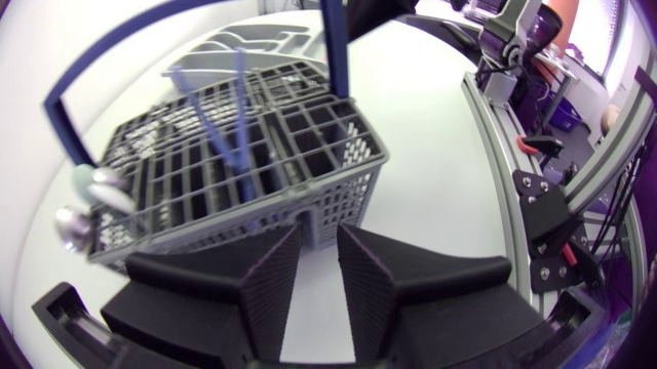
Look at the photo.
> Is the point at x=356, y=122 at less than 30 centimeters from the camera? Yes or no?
Yes.
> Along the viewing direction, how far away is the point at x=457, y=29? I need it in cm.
80.1 centimeters.
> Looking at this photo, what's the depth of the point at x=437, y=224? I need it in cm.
23.2 centimeters.
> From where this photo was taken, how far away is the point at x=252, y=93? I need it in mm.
184 millimeters.
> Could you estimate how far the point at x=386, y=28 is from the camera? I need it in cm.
65.3 centimeters.
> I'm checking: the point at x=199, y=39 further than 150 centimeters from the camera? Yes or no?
No.
